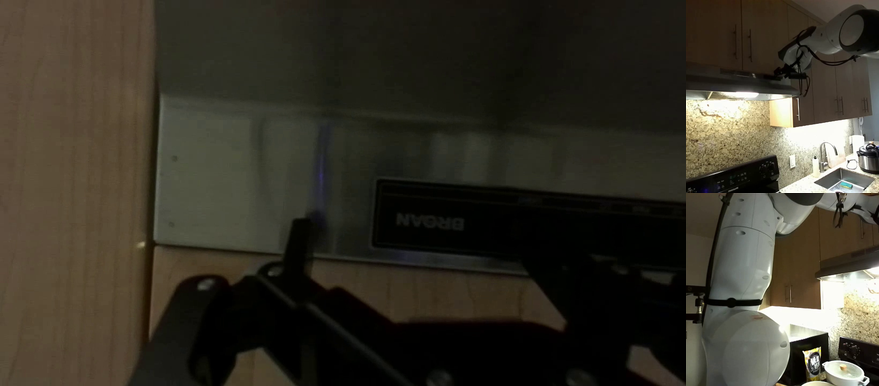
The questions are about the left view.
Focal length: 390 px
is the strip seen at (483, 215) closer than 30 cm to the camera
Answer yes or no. Yes
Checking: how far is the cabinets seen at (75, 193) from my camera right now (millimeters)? 173 mm
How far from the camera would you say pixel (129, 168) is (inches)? 6.8 in
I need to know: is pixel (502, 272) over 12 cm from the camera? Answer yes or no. Yes
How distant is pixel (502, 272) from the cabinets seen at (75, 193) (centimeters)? 19.0 cm
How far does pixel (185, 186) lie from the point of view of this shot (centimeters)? 17.1 cm
